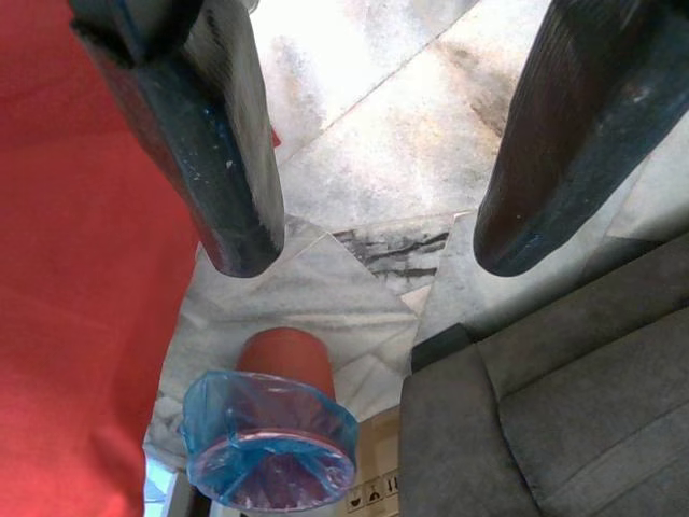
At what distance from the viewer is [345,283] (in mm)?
820

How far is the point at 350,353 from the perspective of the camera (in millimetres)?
937

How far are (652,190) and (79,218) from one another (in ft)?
2.790

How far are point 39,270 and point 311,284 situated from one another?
56.6 cm

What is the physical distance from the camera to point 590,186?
0.063 m

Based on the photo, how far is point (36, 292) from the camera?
10.38 inches

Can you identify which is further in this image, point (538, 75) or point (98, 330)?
point (98, 330)

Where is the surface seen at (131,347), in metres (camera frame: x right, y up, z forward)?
(-0.155, -0.061, 0.304)

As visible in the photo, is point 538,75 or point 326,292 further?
point 326,292

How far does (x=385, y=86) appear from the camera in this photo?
60.8cm

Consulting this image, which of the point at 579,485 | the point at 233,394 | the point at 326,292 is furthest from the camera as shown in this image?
the point at 326,292

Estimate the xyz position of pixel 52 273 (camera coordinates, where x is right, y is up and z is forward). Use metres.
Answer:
(-0.193, -0.006, 0.275)

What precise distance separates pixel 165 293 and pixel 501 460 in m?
0.547

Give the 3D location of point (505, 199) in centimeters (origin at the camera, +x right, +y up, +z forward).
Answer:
(3.2, 1.3, 8.6)

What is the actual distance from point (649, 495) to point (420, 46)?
25.04 inches

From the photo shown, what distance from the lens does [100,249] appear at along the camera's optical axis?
0.306 metres

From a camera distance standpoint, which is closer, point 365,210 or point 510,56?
point 510,56

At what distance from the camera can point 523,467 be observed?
599 millimetres

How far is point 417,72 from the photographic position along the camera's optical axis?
599 millimetres

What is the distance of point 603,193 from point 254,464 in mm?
855

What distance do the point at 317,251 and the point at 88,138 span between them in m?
0.471

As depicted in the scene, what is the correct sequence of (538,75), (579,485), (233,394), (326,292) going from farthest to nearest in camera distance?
(326,292) → (233,394) → (579,485) → (538,75)

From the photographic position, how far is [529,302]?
0.868 meters
